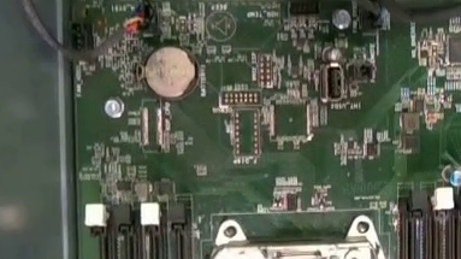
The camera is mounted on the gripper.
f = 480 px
Input: How wide does the hand have to open to take the coin battery? [cm] Roughly is fine. Format: JSON
Output: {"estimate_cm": 2}
Input: What's the camera's distance to the coin battery? [cm] Roughly is fine. Format: JSON
Output: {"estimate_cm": 19}
